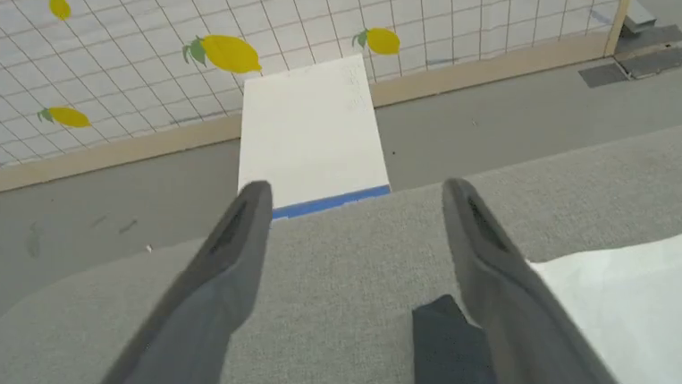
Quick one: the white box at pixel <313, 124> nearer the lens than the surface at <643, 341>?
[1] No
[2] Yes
[1]
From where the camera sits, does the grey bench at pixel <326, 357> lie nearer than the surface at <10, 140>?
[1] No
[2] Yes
[2]
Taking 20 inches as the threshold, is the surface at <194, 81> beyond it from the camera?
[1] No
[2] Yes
[2]
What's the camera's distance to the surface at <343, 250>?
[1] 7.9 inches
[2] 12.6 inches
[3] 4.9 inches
[2]
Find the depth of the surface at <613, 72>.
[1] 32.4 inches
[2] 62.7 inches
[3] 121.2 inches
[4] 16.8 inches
[1]
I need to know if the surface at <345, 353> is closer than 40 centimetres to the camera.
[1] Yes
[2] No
[1]
